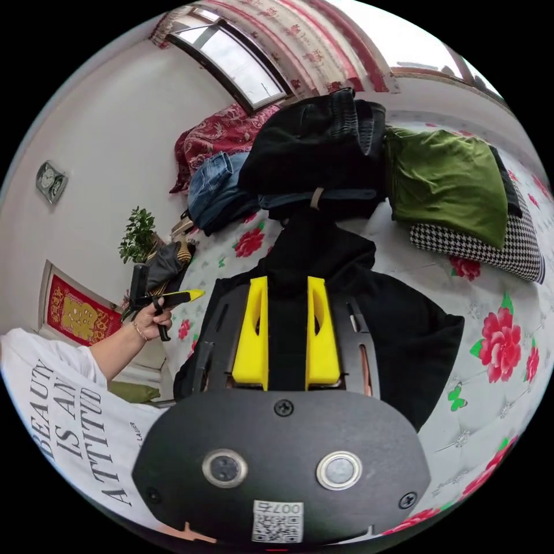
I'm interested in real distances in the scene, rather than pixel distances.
Give me the direct distance from the spot at pixel (246,255) to the spot at pixel (401,243). Tell me briefly.
=> Around 507 mm.
What's the depth to the spot at pixel (213,278)? Answer in a sentence.
=> It's 657 mm away.
Quick one: depth of the spot at pixel (401,243)? Tell me briefly.
=> Roughly 311 mm from the viewpoint.
What depth would a depth sensor at the camera report for the spot at pixel (176,227)? Tell me briefly.
=> 1286 mm.
Which sits further from the lens, the spot at pixel (398,281) or the spot at pixel (246,255)? Tell me briefly.
=> Probably the spot at pixel (246,255).
Identify whichever of the spot at pixel (288,201) and the spot at pixel (170,349) lies farther from the camera. Answer in a sentence.
=> I think the spot at pixel (170,349).
Checking: how far is the spot at pixel (176,227) from the spot at pixel (398,281)? Tell me briefly.
=> 1626 mm or so.
